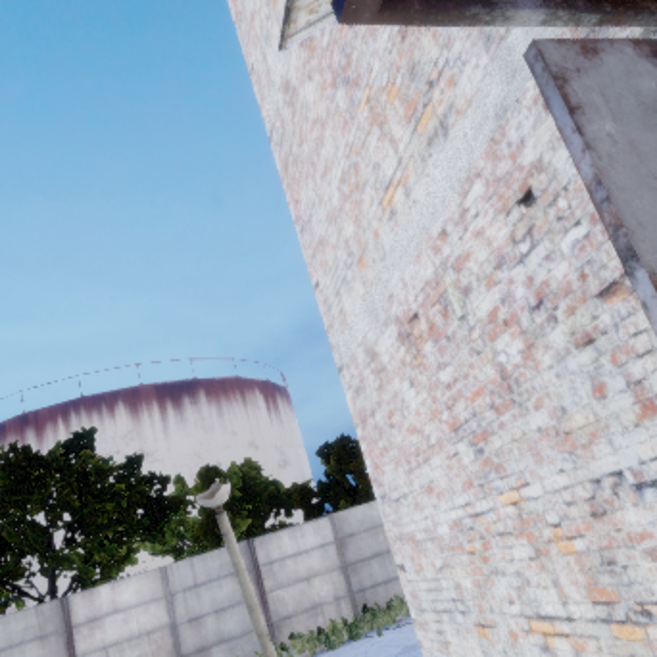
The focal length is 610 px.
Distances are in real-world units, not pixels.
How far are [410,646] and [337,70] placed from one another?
12165 mm

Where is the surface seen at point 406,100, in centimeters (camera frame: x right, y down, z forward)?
(61, -171, 459)

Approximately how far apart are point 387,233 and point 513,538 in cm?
272

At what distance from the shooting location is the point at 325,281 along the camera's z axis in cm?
744

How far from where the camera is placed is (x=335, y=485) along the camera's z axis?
29.5 m

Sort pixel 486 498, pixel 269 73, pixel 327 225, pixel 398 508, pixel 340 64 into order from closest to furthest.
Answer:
pixel 486 498 → pixel 340 64 → pixel 398 508 → pixel 327 225 → pixel 269 73

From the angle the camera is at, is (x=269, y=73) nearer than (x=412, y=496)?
No

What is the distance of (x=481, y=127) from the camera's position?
146 inches

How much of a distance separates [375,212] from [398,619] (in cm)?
1585

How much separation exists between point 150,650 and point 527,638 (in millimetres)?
18907

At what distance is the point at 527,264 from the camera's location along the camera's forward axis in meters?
3.49

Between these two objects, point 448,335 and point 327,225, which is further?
point 327,225

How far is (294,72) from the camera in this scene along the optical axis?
7089 millimetres

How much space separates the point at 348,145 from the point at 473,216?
2.30m

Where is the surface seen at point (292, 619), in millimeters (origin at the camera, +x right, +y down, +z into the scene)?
(-1079, 9850, 20996)

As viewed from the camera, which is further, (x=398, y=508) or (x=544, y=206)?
(x=398, y=508)

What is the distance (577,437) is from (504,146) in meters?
1.73

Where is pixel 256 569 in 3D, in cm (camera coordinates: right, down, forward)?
(-233, 827, 2141)

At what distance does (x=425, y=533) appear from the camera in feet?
19.1

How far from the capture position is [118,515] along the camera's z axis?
22.7m

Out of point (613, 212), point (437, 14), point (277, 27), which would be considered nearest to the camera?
point (613, 212)

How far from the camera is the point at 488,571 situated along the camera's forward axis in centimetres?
468

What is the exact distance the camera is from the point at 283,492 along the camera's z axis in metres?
29.1
